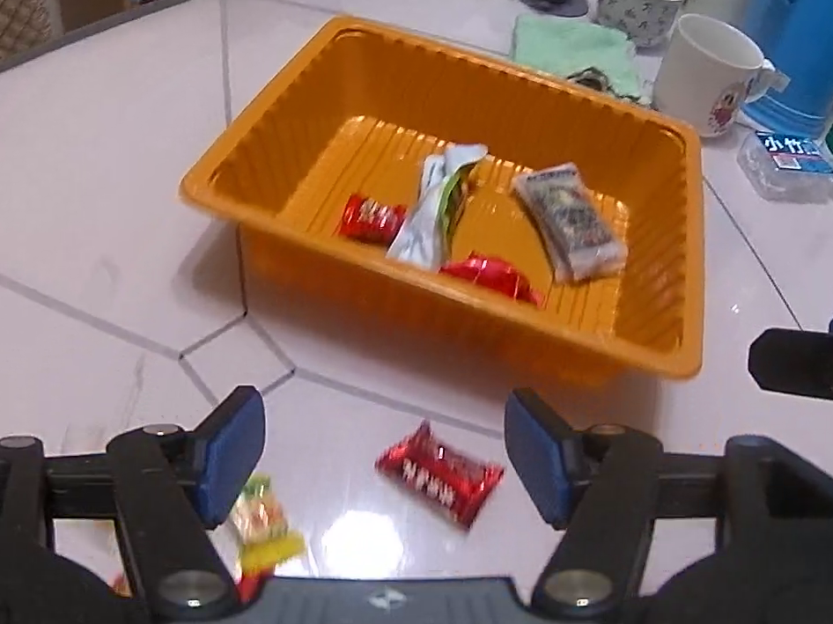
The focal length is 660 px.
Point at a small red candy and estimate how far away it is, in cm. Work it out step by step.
Pixel: (370, 218)
Edge pixels: (341, 214), (400, 229)
Span in pixels = sqrt((400 - 341)^2 + (229 - 214)^2) = 61 px
Actual span: about 3.7 cm
Distance = focal length * actual span / span in pixels = 660 * 3.7 / 61 = 40.0 cm
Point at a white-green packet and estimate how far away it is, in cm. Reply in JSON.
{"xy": [436, 208], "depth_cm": 39.0}
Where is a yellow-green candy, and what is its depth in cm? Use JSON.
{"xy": [264, 515], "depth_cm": 27.1}
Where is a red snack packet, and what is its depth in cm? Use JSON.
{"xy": [439, 474], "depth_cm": 29.5}
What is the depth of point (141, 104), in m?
0.473
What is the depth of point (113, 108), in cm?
46.6
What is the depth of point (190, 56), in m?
0.522
